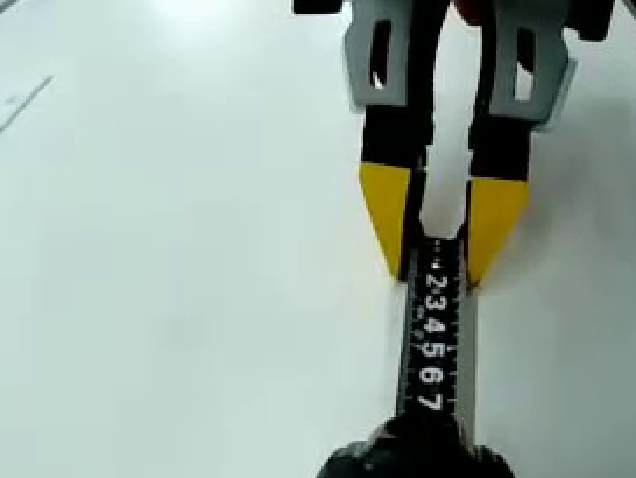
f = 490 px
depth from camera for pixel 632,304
7 inches.

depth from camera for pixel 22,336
9 inches.

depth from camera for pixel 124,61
18 inches.

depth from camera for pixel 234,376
8 inches.

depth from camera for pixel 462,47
13 inches.

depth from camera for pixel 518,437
6 inches.

